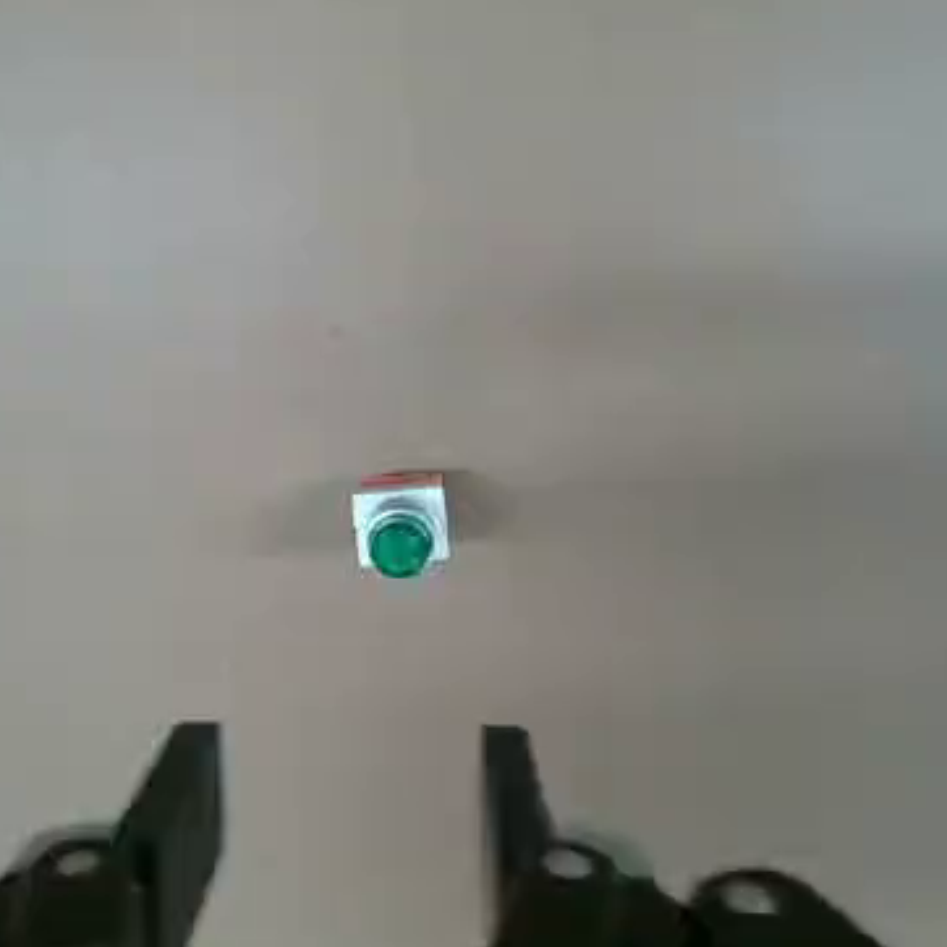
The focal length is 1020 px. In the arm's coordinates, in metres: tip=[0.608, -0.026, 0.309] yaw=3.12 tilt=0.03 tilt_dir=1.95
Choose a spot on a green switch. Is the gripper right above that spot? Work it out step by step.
Green switch: at (404, 529)
Going straight down, the gripper lands at: (392, 458)
Error right in the picture ≈ 0.005 m
Error up in the picture ≈ -0.017 m
Picture right, in the arm's axes = (cos(yaw), sin(yaw)) = (cos(3.12), sin(3.12)) = (-1.000, 0.022)
Picture up, in the arm's axes = (-sin(yaw), cos(yaw)) = (-0.022, -1.000)
Move = error right × picture right + error up × picture up = 0.005 × (-1.000, 0.022) + (-0.017) × (-0.022, -1.000) = (-0.005, 0.017) m
New position = tip + move = (0.608, -0.026) + (-0.005, 0.017) = (0.603, -0.009) m
Length of the move = √((-0.005)² + 0.017²) = 0.018 m
Lined up (within 0.02 m)? 0.018 < 0.02, so yes
